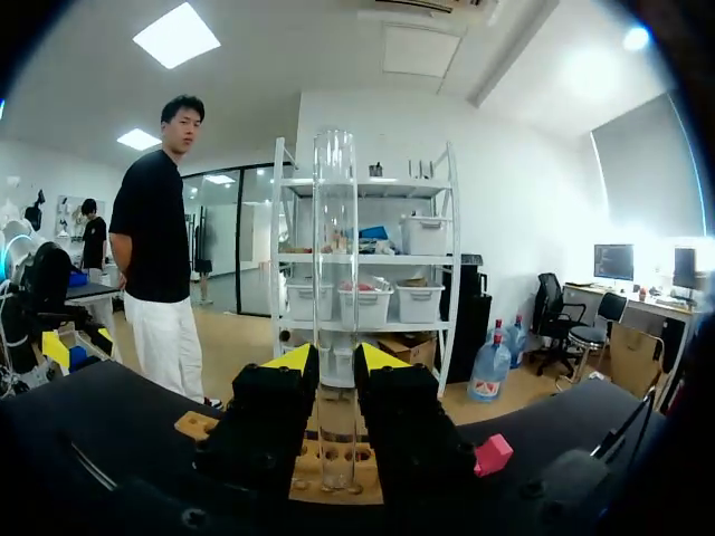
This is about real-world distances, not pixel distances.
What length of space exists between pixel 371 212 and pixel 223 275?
2804 mm

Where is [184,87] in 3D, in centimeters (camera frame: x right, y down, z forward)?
(-161.3, -176.4, 149.7)

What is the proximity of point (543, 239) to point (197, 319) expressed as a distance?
4.33 m

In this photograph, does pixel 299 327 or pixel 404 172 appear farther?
pixel 404 172

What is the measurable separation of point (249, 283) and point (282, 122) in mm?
2341

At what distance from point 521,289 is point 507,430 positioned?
2.04m

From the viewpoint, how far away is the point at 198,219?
3.50 metres

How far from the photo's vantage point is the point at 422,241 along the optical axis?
136.0cm

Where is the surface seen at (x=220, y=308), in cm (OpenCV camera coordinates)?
(-203.4, 80.8, 349.8)

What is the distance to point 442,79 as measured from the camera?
4.847ft

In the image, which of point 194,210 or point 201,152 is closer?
point 201,152

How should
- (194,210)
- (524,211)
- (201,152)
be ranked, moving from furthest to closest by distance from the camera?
(194,210)
(201,152)
(524,211)

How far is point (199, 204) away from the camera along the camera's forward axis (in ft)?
11.43

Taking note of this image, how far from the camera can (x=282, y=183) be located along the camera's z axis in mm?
1409

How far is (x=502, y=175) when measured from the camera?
169.4cm

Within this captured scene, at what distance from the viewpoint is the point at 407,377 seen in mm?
72

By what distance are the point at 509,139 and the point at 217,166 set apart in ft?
13.43

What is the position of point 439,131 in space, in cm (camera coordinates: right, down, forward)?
(85.7, -114.9, 174.8)

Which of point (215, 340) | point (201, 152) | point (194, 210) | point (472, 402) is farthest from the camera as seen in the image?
point (194, 210)

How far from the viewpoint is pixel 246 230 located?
3.31 m

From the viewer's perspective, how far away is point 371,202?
1.84m

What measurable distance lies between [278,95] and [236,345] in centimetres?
267.2

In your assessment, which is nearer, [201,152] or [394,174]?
[394,174]
